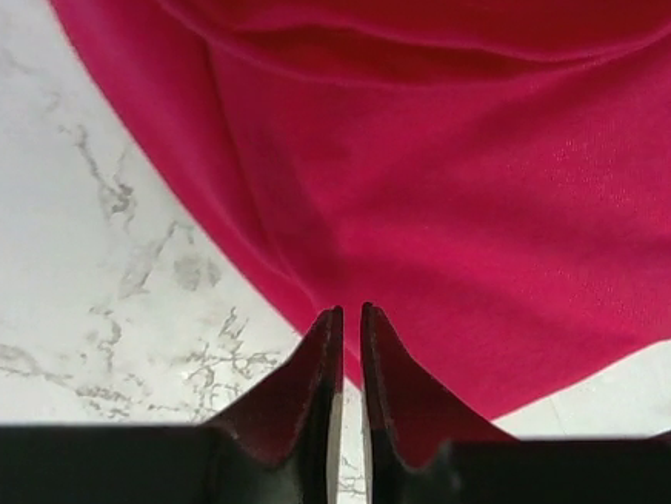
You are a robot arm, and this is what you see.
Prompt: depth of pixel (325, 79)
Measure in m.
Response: about 0.128 m

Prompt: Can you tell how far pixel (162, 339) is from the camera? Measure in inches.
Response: about 7.4 in

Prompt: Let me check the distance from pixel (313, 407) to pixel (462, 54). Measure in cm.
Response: about 8.3 cm

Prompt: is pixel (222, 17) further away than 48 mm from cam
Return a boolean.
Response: true

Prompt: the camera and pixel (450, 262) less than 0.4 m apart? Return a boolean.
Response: true

